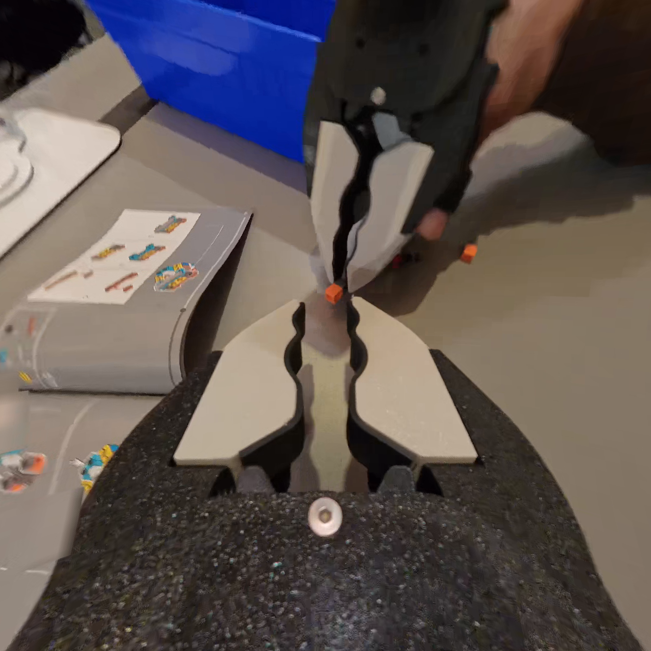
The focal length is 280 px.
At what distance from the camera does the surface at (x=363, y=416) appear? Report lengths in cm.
7.2 centimetres.
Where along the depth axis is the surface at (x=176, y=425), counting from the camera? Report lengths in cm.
7.1 centimetres.
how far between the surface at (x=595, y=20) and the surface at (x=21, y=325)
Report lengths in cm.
36.0 centimetres.
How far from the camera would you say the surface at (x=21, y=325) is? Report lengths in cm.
17.7 centimetres.
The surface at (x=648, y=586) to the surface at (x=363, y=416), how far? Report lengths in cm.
18.6 centimetres.
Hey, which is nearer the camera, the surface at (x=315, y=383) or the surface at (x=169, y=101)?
The surface at (x=315, y=383).
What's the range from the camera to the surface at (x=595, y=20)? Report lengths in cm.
14.0 centimetres.
